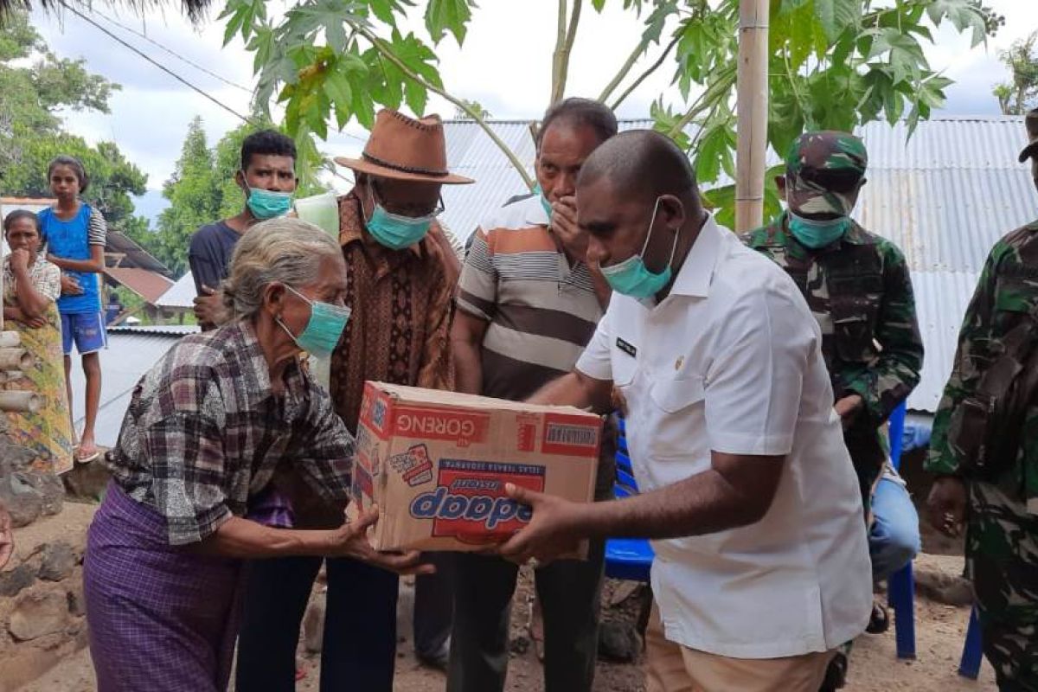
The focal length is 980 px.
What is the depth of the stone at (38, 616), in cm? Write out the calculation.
Edge pixels: (8, 616), (69, 616)
Physical size ~ 25.6 cm
Apparent size = 69 - 8 = 61 px
Distance = focal length * physical size / apparent size = 980 * 25.6 / 61 = 411.3 cm
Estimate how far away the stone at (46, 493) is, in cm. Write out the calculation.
Edge pixels: (38, 471), (51, 515)
Physical size ~ 22.8 cm
Apparent size = sqrt((51 - 38)**2 + (515 - 471)**2) = 46 px
Distance = focal length * physical size / apparent size = 980 * 22.8 / 46 = 485.7 cm
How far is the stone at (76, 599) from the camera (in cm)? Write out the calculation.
Edge pixels: (73, 579), (78, 616)
Physical size ~ 16.3 cm
Apparent size = sqrt((78 - 73)**2 + (616 - 579)**2) = 37 px
Distance = focal length * physical size / apparent size = 980 * 16.3 / 37 = 431.7 cm
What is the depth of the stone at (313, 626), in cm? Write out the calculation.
Edge pixels: (316, 598), (310, 654)
Physical size ~ 22.7 cm
Apparent size = sqrt((316 - 310)**2 + (654 - 598)**2) = 56 px
Distance = focal length * physical size / apparent size = 980 * 22.7 / 56 = 397.2 cm
